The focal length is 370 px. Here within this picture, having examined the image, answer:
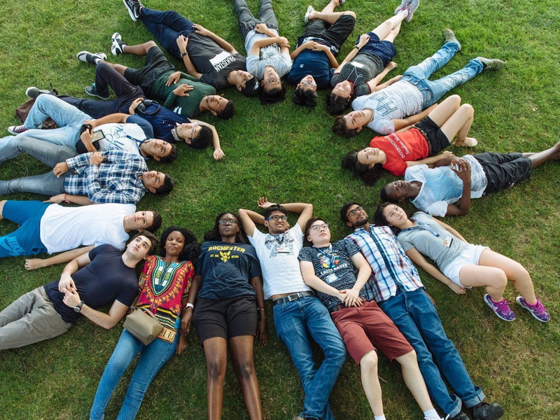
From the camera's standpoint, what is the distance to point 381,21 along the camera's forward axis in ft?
27.2

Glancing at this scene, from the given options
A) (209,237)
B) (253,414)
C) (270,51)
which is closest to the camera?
(253,414)

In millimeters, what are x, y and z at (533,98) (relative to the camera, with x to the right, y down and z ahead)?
(4958, -2187, 7580)

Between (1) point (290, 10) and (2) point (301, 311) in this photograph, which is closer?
(2) point (301, 311)

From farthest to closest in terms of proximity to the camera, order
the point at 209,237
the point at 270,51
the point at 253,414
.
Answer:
the point at 270,51, the point at 209,237, the point at 253,414

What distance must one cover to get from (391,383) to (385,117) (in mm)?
4469

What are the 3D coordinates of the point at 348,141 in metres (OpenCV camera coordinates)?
(1.29, -1.28, 7.11)

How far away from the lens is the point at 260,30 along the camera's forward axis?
745cm

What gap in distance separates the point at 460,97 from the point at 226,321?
5.82m

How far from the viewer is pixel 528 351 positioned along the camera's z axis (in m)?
5.57

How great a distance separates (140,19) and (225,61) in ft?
7.45

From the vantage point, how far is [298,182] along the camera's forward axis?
6679 mm

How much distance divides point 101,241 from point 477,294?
5.86m

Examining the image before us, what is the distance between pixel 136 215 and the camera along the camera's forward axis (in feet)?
18.5

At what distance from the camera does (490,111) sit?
7463 mm

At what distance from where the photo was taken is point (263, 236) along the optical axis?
578cm

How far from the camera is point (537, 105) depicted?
753 centimetres

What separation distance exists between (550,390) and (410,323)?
2084 millimetres

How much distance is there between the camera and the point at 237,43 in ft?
26.1

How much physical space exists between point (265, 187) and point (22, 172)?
169 inches

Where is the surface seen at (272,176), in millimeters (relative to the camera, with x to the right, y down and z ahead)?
(-136, -595, 6700)

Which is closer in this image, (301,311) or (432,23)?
(301,311)
